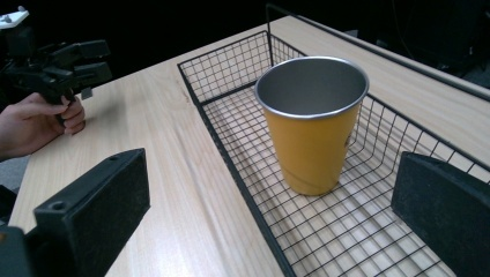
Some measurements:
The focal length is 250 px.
Give me a length estimate for the cup.
Options: 5.3 cm | 11.3 cm | 24.2 cm | 51.6 cm
Answer:
11.3 cm
